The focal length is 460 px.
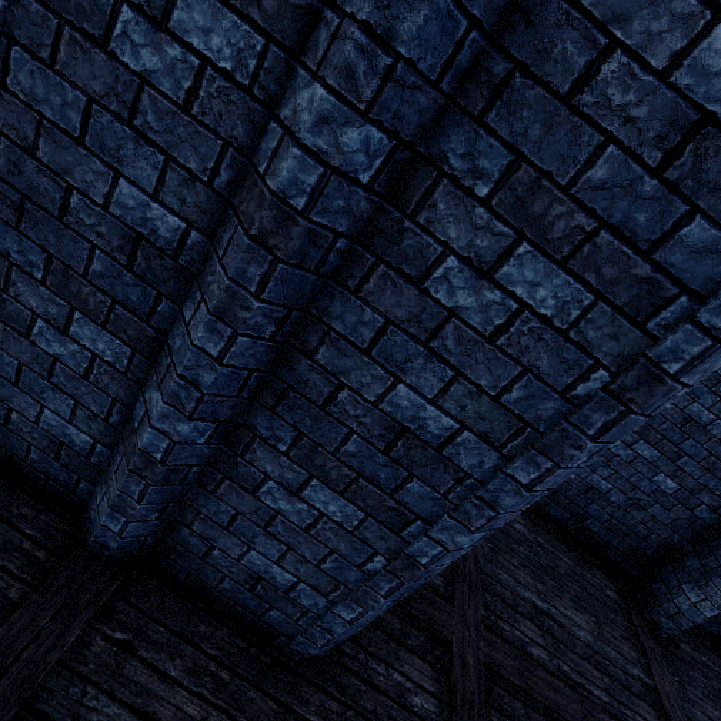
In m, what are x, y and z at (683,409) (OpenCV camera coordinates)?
(3.99, 0.63, 5.91)

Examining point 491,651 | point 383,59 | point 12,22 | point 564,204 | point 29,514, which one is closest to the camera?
point 383,59

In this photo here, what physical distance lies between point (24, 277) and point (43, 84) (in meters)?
0.90

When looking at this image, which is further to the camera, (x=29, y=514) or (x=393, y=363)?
(x=29, y=514)

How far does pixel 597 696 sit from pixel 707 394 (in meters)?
3.68

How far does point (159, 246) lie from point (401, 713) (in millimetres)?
3549

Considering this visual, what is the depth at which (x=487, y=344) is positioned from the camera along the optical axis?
1.93m

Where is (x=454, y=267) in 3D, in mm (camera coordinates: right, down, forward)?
(360, -353, 1838)

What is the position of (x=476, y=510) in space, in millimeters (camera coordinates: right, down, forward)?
(567, 751, 2257)

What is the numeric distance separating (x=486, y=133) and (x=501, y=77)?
0.52ft

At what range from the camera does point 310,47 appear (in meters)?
1.61

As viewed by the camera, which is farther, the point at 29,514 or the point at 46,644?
the point at 29,514

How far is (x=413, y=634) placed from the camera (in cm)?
382

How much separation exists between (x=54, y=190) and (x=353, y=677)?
11.7ft

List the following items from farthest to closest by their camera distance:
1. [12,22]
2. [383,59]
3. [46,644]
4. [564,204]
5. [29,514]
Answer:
1. [29,514]
2. [46,644]
3. [12,22]
4. [564,204]
5. [383,59]

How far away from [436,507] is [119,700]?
80.7 inches

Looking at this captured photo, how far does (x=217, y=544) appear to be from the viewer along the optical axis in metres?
2.75

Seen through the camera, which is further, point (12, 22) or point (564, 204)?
point (12, 22)

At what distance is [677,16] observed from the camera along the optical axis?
1.45 meters

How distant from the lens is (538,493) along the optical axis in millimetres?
2254

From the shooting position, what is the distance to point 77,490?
2.82m

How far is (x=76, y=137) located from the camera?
75.9 inches

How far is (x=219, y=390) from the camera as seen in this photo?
2.11 meters
